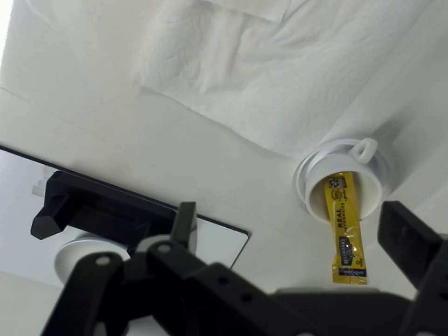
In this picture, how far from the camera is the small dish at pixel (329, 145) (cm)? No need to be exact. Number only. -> 31
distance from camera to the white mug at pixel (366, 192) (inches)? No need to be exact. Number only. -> 12
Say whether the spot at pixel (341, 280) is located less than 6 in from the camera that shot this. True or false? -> False.
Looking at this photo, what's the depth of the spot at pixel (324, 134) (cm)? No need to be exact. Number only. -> 31
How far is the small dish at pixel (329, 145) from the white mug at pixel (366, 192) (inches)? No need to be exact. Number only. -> 2
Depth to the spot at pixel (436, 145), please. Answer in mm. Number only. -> 313
